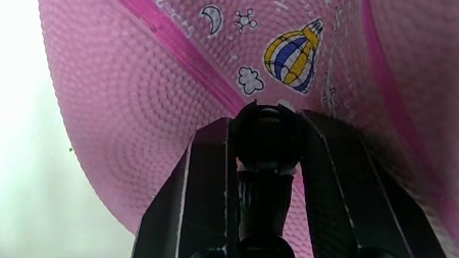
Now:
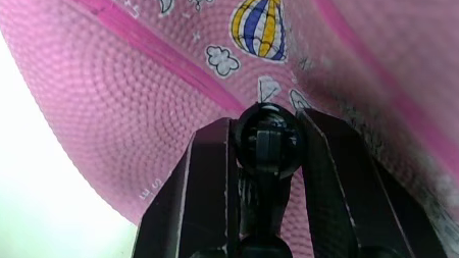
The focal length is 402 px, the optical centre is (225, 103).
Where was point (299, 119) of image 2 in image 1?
on the gripper
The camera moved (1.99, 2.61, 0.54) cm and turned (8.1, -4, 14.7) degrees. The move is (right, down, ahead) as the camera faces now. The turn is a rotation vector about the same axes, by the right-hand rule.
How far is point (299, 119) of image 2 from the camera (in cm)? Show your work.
Same point in image 1: it moves with the camera, so can't triangulate
Estimated depth ≈ 9.5 cm
